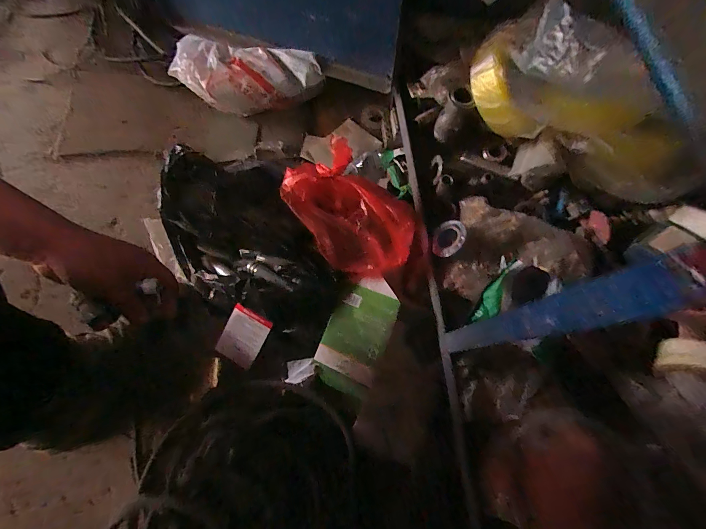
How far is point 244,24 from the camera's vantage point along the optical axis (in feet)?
1.95

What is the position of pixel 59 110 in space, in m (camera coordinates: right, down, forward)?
(-0.646, -0.340, 0.711)

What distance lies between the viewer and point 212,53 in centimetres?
60.2

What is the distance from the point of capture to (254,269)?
52.6 centimetres

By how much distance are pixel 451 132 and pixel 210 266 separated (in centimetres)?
46.9

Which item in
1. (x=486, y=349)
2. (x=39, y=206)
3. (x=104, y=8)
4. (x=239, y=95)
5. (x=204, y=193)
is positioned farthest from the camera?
(x=104, y=8)

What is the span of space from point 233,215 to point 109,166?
1.192 feet

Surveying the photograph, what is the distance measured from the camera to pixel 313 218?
495 mm

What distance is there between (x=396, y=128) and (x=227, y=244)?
376 millimetres

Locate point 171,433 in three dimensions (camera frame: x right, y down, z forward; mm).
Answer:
(-284, 265, 506)

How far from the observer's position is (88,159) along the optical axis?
0.66m

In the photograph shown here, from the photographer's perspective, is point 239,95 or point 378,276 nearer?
point 378,276

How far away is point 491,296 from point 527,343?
0.07m

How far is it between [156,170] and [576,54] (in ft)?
2.33

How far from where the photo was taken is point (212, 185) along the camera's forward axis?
1.635 ft

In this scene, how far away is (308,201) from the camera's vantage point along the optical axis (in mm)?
507

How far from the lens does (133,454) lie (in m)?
0.51

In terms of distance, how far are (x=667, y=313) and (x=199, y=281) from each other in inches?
28.08

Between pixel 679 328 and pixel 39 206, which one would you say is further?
pixel 679 328

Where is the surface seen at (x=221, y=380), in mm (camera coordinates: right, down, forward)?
(-218, 193, 535)

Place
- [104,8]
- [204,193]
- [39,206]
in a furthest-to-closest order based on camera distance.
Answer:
1. [104,8]
2. [204,193]
3. [39,206]

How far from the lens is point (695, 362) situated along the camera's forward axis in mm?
406
